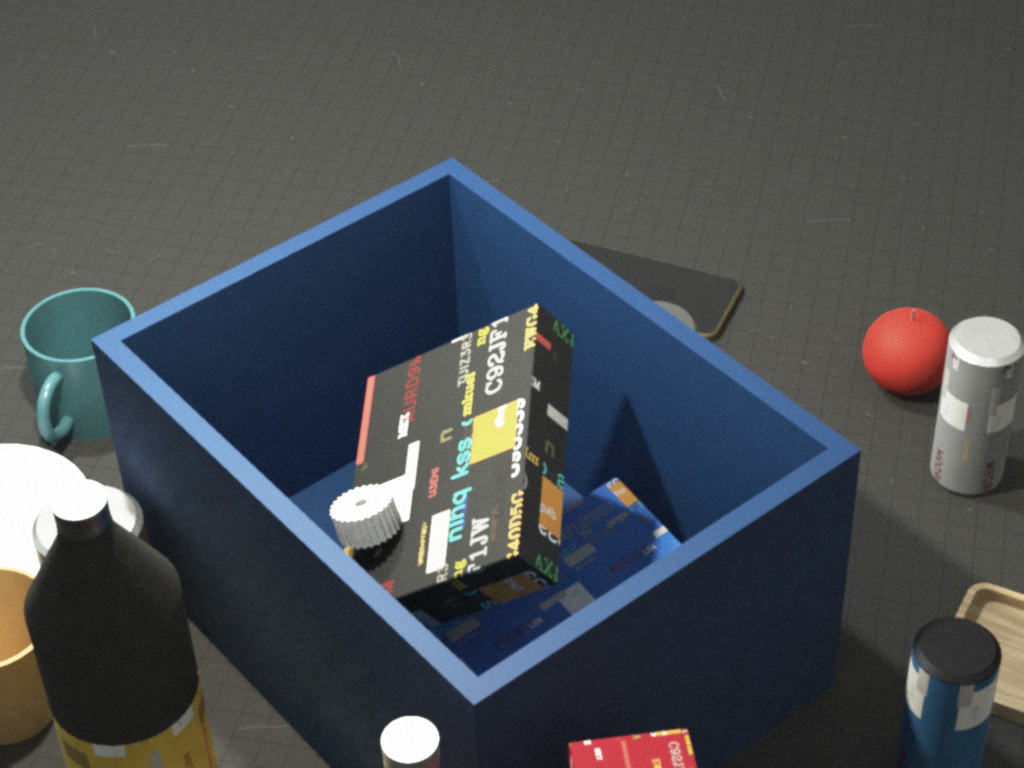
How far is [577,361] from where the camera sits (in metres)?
1.46

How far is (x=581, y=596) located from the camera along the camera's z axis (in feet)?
4.50

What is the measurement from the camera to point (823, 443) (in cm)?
126.5

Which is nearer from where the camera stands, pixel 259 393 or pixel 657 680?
pixel 657 680

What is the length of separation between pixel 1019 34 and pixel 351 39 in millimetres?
639

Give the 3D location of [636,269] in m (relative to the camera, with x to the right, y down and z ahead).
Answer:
(0.103, -0.095, 1.727)

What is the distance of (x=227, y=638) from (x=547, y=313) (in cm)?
31.5

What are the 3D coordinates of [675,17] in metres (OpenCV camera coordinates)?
(0.159, -0.356, 2.025)

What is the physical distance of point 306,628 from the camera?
1281 millimetres

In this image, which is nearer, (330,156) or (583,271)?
(583,271)

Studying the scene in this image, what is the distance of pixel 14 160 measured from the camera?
1.88 metres

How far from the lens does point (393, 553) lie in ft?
4.29

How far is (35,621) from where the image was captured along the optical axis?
3.776 feet

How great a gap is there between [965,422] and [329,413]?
460 millimetres

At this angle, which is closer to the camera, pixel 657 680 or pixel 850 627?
pixel 657 680

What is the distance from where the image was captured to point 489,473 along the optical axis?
4.220 feet

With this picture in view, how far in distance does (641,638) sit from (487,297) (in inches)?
15.30
